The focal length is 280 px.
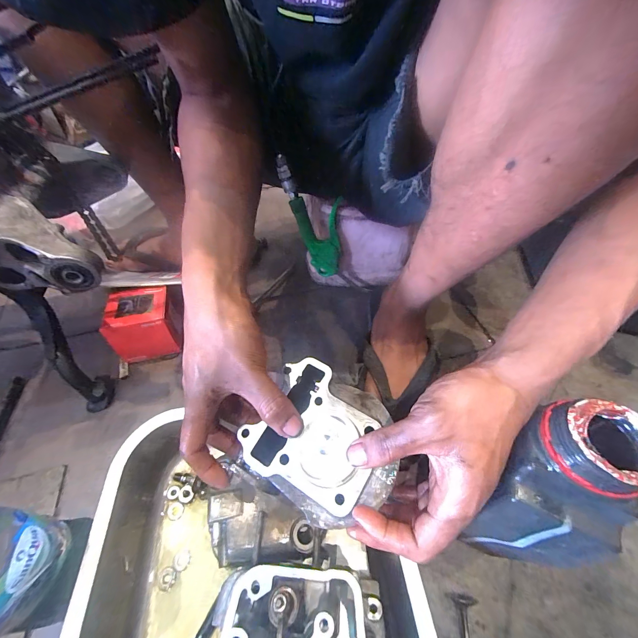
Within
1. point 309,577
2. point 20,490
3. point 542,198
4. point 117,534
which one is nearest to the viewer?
point 542,198

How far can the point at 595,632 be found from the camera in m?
0.257

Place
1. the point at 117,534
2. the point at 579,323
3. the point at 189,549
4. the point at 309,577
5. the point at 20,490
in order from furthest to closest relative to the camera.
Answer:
1. the point at 20,490
2. the point at 189,549
3. the point at 117,534
4. the point at 309,577
5. the point at 579,323

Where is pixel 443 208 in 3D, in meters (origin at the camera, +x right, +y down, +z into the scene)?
(0.093, -0.083, 0.212)

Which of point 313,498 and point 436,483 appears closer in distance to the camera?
point 436,483

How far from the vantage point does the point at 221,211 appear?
0.249m

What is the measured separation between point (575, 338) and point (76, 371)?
1.685 feet

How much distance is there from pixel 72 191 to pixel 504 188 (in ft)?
1.451

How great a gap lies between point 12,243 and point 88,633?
312 mm

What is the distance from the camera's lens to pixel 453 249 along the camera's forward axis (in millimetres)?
232

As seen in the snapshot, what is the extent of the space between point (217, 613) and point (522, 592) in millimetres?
279

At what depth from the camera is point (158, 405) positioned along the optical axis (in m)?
0.381

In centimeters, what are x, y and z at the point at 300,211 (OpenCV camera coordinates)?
(-2.9, -16.8, 44.3)

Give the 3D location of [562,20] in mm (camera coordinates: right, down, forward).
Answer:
(92, -113, 107)

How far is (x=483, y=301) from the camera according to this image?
53.1 centimetres

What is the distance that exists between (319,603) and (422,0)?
16.69 inches

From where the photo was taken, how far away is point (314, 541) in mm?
253

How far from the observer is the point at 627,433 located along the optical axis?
0.542 feet

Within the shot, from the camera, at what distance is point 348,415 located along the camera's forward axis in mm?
237

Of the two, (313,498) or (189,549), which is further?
(189,549)

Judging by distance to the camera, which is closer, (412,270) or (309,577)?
(309,577)

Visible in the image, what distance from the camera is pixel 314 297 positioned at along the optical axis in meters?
0.529

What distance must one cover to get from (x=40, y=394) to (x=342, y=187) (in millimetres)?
524
